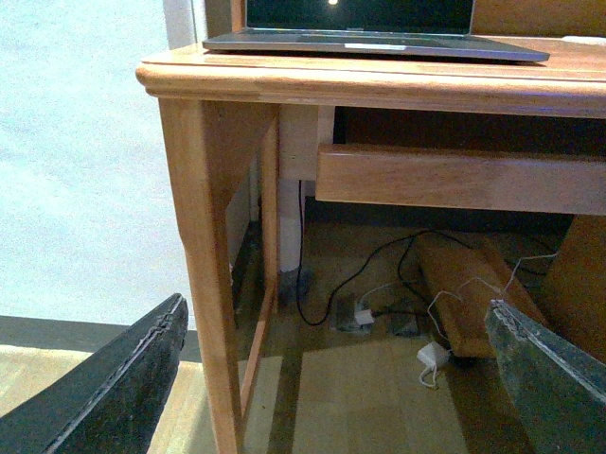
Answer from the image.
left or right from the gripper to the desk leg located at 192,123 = Left
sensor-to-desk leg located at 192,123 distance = 0.315m
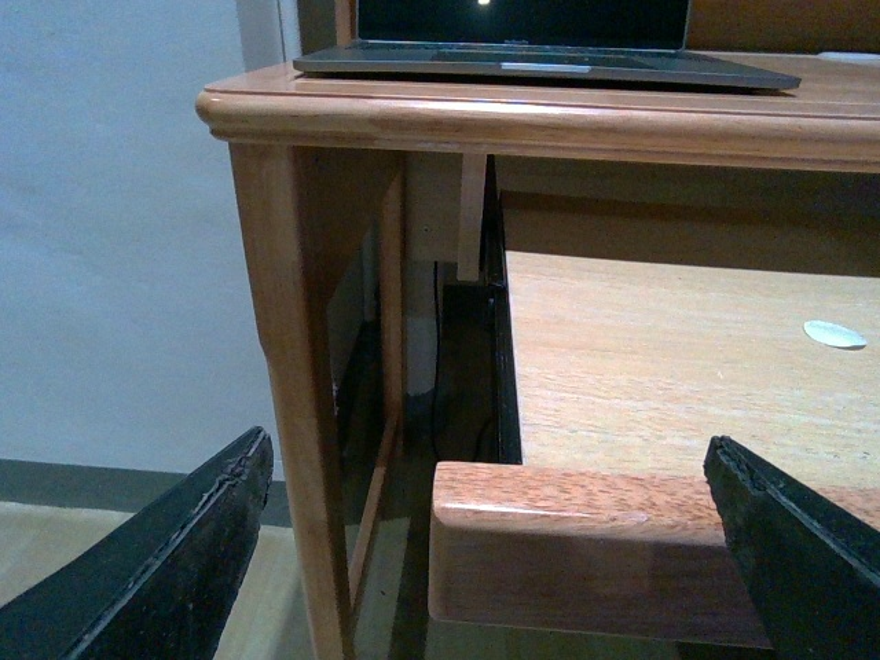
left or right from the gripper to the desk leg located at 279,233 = Left
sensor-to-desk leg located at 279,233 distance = 0.332m
